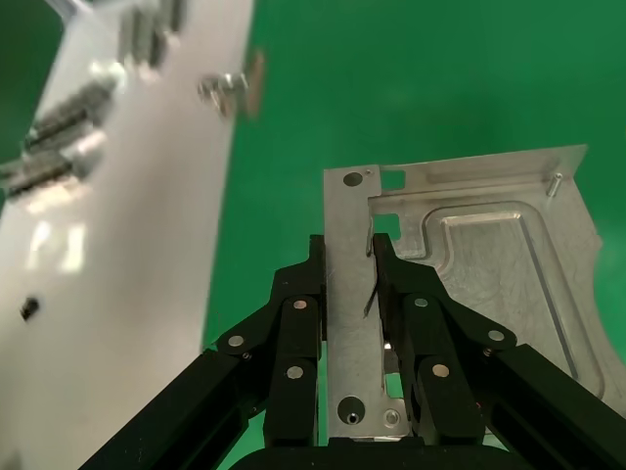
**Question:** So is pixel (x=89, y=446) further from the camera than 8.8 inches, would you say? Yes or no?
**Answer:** Yes.

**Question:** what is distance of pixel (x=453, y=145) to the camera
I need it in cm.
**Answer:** Approximately 29.5 centimeters.

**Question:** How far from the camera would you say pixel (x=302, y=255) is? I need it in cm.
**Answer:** Approximately 30.4 centimeters.

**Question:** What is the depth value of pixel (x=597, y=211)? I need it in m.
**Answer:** Approximately 0.249 meters.

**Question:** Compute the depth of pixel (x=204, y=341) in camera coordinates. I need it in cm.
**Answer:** Approximately 30.8 centimeters.

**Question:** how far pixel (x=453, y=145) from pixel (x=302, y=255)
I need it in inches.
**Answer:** Approximately 5.1 inches.

